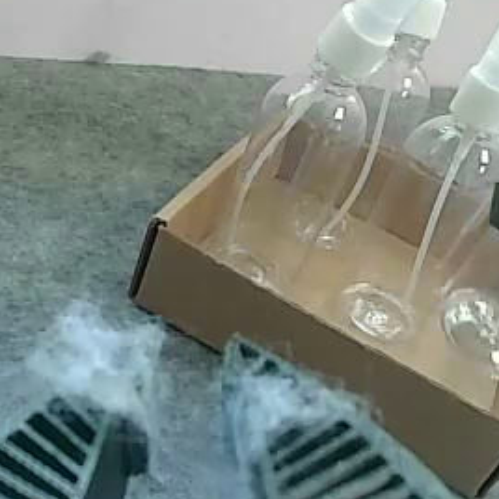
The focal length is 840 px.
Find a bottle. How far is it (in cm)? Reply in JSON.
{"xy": [308, 138], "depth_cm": 32.6}
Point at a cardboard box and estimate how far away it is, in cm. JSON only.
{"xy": [468, 423], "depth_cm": 28.3}
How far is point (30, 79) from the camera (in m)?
0.472
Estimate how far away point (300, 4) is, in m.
0.538
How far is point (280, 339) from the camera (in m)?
0.304
